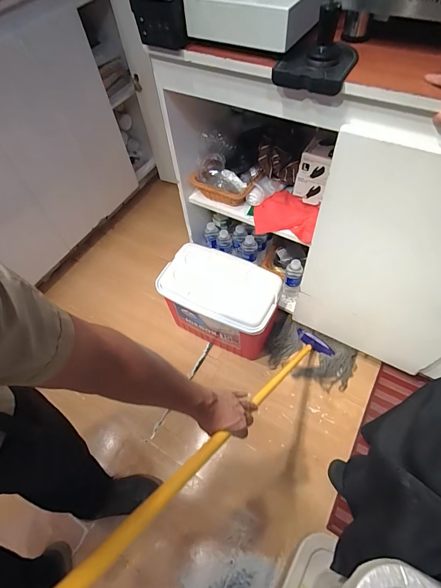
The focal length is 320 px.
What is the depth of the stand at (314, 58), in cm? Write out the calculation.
Edge pixels: (339, 4), (276, 85)
True size ≈ 17.9 cm
Size in pixels = √((339 - 276)² + (85 - 4)²) = 103 px
Distance from the camera = focal length · true size / size in pixels = 320 · 17.9 / 103 = 55.6 cm
